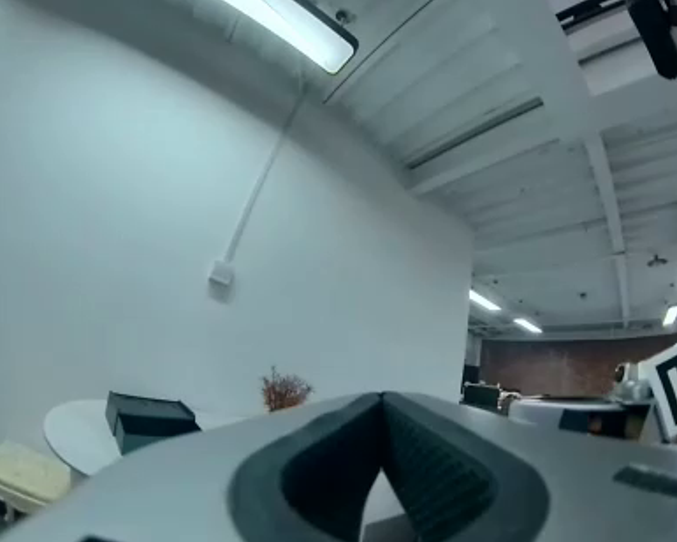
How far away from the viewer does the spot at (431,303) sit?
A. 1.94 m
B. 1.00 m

A.

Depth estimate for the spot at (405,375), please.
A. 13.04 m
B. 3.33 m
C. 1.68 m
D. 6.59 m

C.

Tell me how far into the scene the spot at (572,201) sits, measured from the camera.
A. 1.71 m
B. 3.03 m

A.

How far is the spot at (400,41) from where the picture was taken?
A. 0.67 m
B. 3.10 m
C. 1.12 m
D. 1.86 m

C.

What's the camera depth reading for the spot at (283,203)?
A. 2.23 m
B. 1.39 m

B.

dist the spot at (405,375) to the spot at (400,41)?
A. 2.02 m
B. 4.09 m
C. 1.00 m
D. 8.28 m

A.

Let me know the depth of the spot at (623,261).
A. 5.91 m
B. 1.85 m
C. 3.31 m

B.

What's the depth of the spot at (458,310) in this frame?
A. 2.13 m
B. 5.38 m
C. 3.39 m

A.

